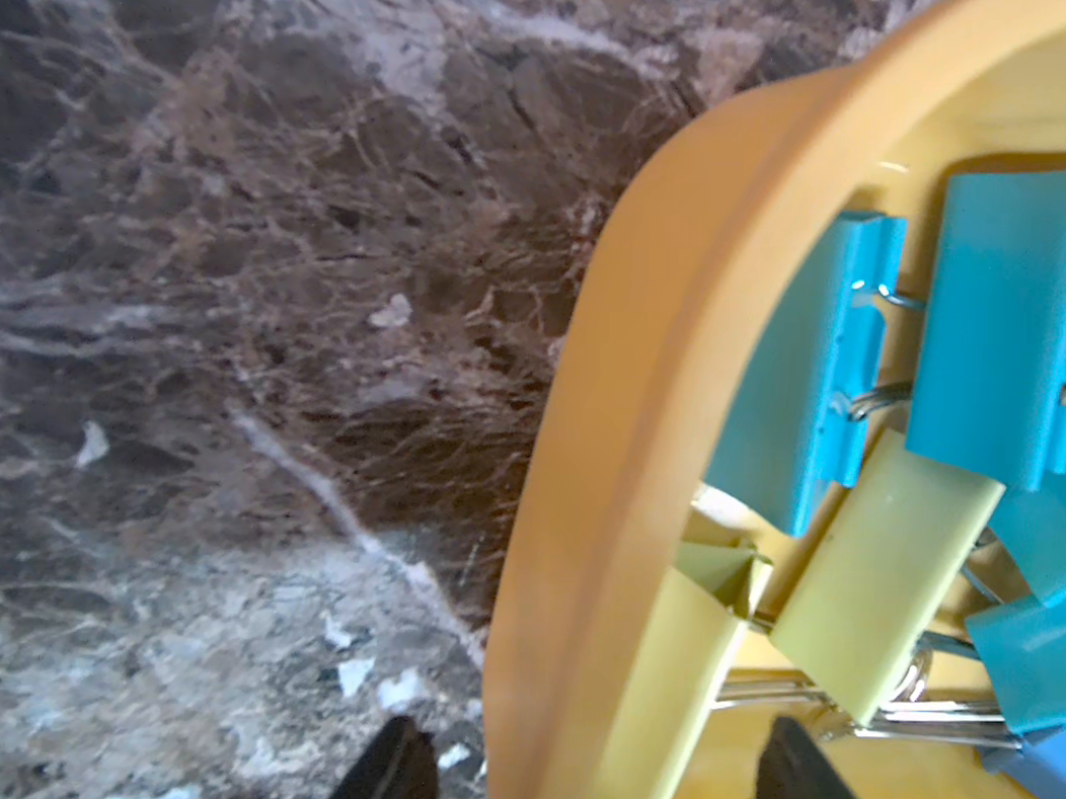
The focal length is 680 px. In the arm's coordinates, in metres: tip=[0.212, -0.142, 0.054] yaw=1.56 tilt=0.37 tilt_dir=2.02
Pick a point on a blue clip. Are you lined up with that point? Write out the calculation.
Blue clip: pixel (792, 437)
Spot straight below the gripper: (523, 570)
Offset right in the image ≈ 0.040 m
Offset up in the image ≈ 0.031 m
Image right, in the arm's axes = (cos(yaw), sin(yaw)) = (cos(1.56), sin(1.56)) = (0.011, 1.000)
Image up, in the arm's axes = (-sin(yaw), cos(yaw)) = (-1.000, 0.011)
Move = offset right × image right + offset up × image up = 0.040 × (0.011, 1.000) + 0.031 × (-1.000, 0.011) = (-0.031, 0.040) m
Goal = tip + move = (0.212, -0.142) + (-0.031, 0.040) = (0.181, -0.102) m
Length of the move = √((-0.031)² + 0.040²) = 0.051 m
Lined up (within 0.02 m)? 0.051 ≥ 0.02, so no
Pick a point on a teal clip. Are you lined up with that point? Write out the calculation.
Teal clip: pixel (1030, 231)
Spot straight below the gripper: (523, 570)
Offset right in the image ≈ 0.079 m
Offset up in the image ≈ 0.063 m
Image right, in the arm's axes = (cos(yaw), sin(yaw)) = (cos(1.56), sin(1.56)) = (0.011, 1.000)
Image up, in the arm's axes = (-sin(yaw), cos(yaw)) = (-1.000, 0.011)
Move = offset right × image right + offset up × image up = 0.079 × (0.011, 1.000) + 0.063 × (-1.000, 0.011) = (-0.062, 0.080) m
Goal = tip + move = (0.212, -0.142) + (-0.062, 0.080) = (0.150, -0.062) m
Length of the move = √((-0.062)² + 0.080²) = 0.101 m
Lined up (within 0.02 m)? 0.101 ≥ 0.02, so no
